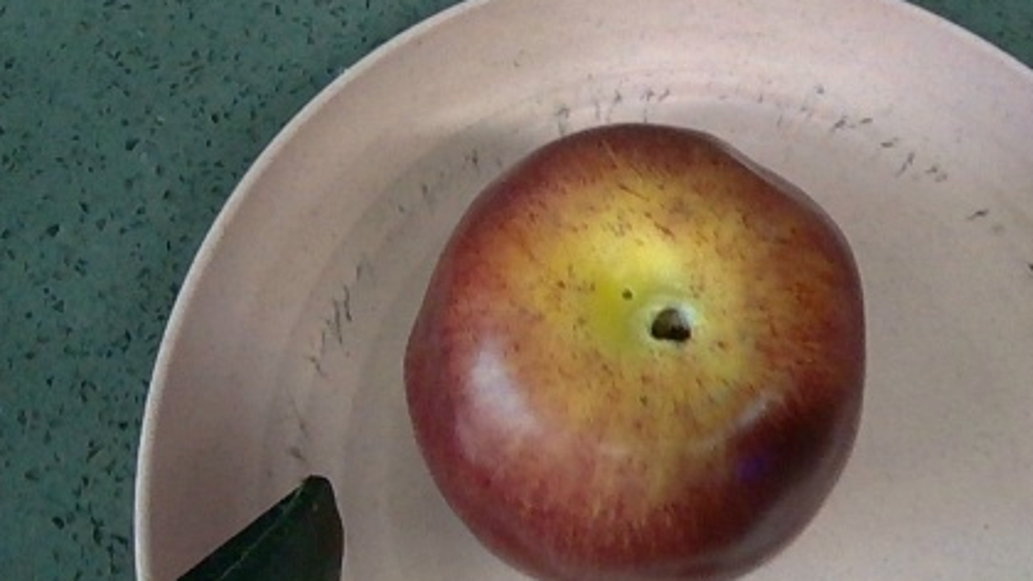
The real-world width of the apple is close to 68 millimetres.
Comparing the apple with the plate, the nearer to the camera is the apple.
From the apple at column 640, row 355 to the plate at column 1009, row 451 it is 115 millimetres.
